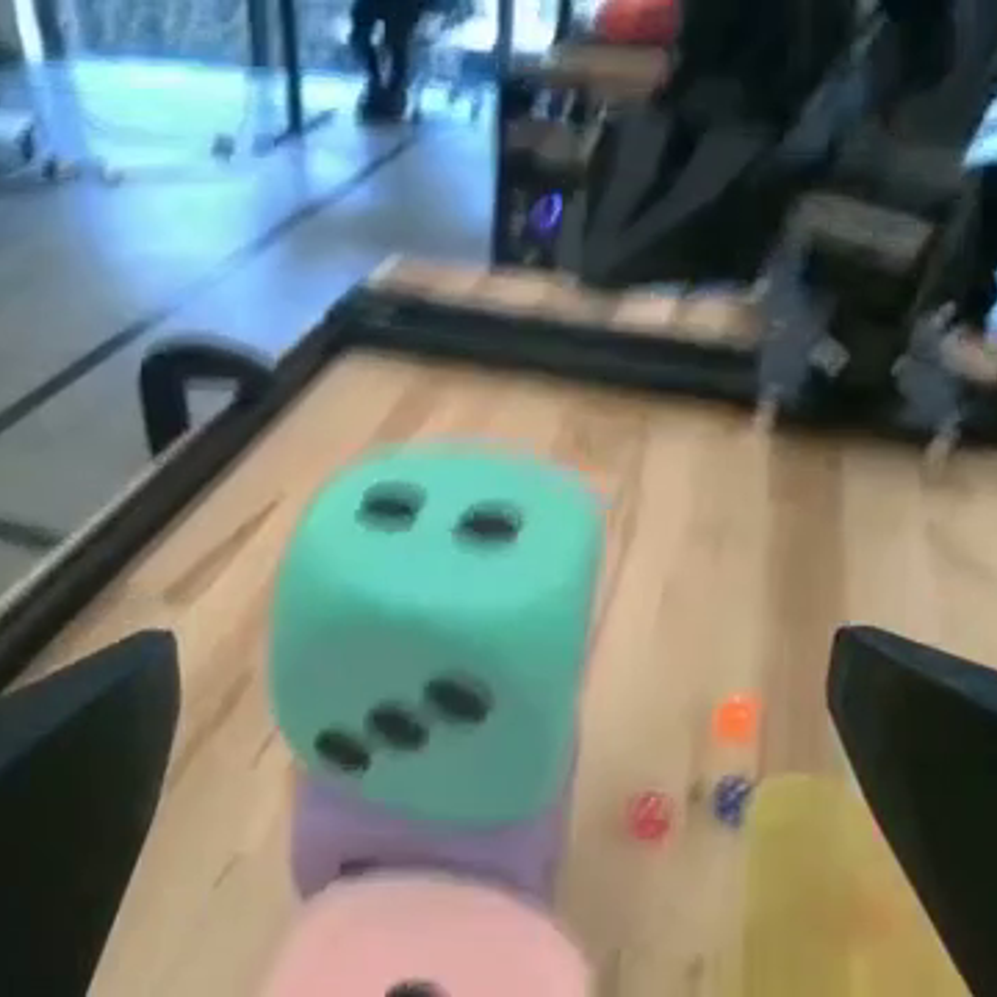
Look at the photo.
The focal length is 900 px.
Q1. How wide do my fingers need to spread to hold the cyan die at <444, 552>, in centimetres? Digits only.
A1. 8.0

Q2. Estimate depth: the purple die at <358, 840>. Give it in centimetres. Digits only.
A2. 26.0

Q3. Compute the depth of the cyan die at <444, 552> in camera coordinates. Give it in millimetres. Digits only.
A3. 230

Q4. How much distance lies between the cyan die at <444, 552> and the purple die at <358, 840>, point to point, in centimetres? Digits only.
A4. 9.4

